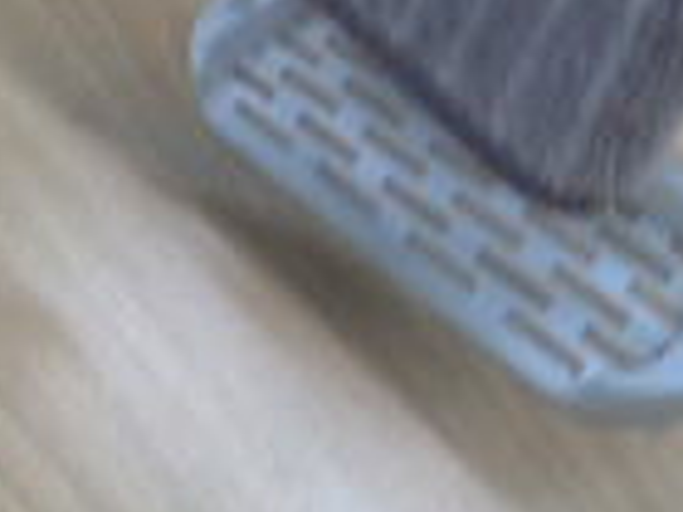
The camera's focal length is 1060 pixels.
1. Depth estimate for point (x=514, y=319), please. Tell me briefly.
Maybe 25.3 centimeters.
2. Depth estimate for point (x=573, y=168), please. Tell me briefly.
Maybe 19.0 centimeters.
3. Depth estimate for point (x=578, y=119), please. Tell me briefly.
Maybe 18.3 centimeters.
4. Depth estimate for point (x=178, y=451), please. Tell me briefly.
Maybe 23.8 centimeters.
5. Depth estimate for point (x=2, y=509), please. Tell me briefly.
Maybe 23.0 centimeters.
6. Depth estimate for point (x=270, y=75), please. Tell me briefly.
Maybe 29.7 centimeters.
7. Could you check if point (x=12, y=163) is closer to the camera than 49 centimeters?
yes
